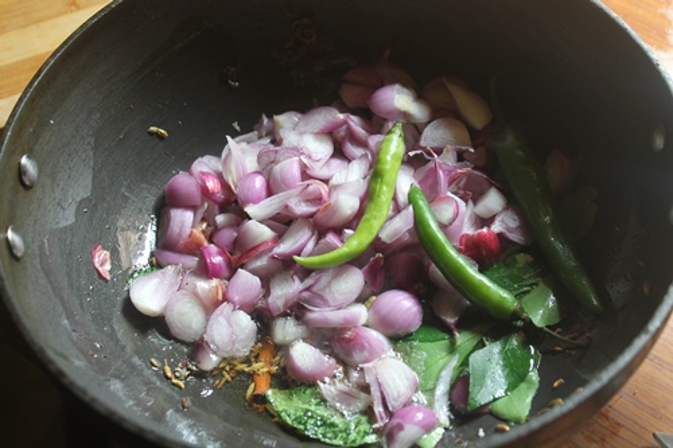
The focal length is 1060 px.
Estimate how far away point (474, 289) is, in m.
0.386
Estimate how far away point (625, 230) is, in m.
0.390
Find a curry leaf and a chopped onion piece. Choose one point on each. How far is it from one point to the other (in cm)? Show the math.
Curry leaf: at (319, 417), depth ≈ 37.5 cm
Chopped onion piece: at (337, 316), depth ≈ 39.1 cm
Difference across the image ≈ 3.5 cm
Depth difference = 39.1 - 37.5 = 1.6 cm
Distance = √(difference across the image² + depth difference²) = √(3.5² + 1.6²) = 3.8 cm
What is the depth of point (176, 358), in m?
0.403
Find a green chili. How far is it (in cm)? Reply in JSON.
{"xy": [543, 215], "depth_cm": 40.3}
